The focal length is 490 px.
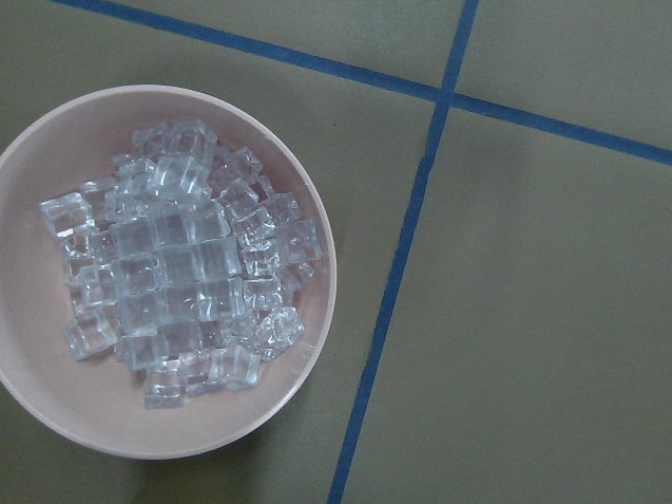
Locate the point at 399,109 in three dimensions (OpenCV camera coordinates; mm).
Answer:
(45, -102, 349)

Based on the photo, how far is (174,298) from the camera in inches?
11.75

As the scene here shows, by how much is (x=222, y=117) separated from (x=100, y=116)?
6.8 centimetres

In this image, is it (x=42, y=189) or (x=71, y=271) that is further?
(x=71, y=271)

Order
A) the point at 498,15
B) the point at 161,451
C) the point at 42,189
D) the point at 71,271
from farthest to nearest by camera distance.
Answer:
the point at 498,15, the point at 71,271, the point at 42,189, the point at 161,451

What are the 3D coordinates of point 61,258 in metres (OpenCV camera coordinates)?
(-0.177, 0.004, 0.316)

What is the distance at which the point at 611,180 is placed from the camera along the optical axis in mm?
349

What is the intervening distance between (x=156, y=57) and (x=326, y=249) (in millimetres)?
202

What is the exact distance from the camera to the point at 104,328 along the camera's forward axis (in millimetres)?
317

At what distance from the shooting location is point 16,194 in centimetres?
27.9

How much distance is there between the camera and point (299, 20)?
0.347 m

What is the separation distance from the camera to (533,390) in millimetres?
359

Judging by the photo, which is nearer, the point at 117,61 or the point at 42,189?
the point at 42,189

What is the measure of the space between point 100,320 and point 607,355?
1.163 ft

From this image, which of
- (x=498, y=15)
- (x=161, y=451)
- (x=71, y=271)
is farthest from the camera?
(x=498, y=15)

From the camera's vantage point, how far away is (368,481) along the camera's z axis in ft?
1.197

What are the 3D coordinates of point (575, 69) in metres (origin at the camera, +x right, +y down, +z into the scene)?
(0.170, -0.130, 0.345)

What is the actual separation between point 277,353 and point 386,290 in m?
0.094

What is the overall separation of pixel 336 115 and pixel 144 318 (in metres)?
0.189

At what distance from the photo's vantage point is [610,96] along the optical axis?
346 mm

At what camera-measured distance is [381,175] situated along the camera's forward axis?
1.153ft

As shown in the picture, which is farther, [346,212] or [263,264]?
[346,212]

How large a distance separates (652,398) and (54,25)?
513 mm
